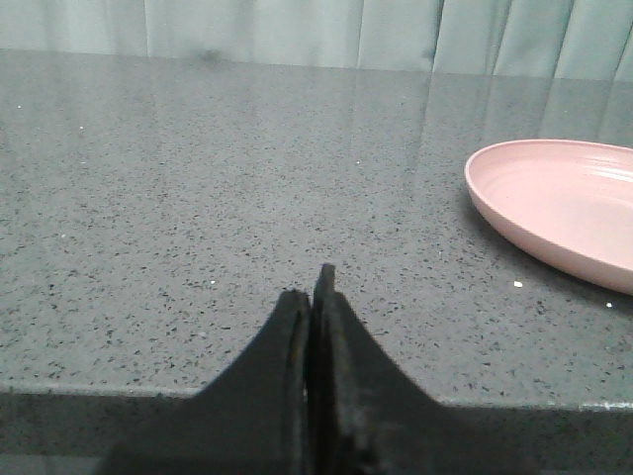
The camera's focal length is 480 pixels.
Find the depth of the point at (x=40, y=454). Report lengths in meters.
Roughly 0.193m

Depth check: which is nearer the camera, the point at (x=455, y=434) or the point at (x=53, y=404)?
The point at (x=455, y=434)

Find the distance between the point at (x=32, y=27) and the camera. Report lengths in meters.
Roughly 0.722m

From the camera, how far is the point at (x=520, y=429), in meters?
Roughly 0.190m

